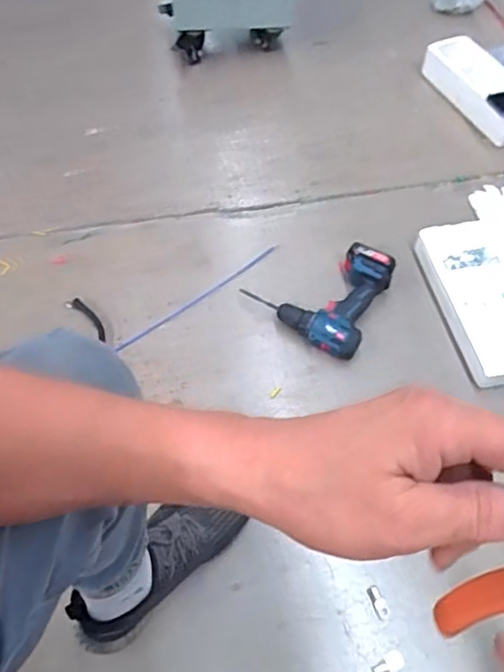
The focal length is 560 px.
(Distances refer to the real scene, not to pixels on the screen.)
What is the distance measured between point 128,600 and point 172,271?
1.903ft

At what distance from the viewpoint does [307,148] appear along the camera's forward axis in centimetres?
126.2

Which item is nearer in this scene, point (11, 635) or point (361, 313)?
point (11, 635)

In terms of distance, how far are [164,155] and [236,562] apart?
2.796 ft

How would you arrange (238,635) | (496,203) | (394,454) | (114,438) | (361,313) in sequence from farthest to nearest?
(496,203) > (361,313) > (238,635) > (114,438) > (394,454)

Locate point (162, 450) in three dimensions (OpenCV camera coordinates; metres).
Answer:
(-0.041, 0.053, 0.272)

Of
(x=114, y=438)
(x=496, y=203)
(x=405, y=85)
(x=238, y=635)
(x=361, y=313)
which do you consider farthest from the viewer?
(x=405, y=85)

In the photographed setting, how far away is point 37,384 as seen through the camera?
0.313 m

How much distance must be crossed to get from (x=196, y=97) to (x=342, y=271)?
73.3 cm

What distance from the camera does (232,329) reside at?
1.042 metres

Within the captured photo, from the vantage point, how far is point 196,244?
1.128m

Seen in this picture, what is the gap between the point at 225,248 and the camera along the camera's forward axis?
112.1cm

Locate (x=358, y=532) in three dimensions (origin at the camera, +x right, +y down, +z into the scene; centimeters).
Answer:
(4.4, 7.8, 23.4)

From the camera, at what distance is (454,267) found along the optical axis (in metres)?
1.064

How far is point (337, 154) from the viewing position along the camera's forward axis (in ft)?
4.152

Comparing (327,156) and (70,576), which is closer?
(70,576)

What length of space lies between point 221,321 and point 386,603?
521 millimetres

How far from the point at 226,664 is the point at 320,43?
1.416 m

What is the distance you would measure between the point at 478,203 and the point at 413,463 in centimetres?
108.2

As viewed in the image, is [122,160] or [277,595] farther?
[122,160]

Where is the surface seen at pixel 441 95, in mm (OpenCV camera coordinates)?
(479, -606, 1345)

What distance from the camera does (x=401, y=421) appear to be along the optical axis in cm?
24.5

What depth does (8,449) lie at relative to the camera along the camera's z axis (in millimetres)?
293
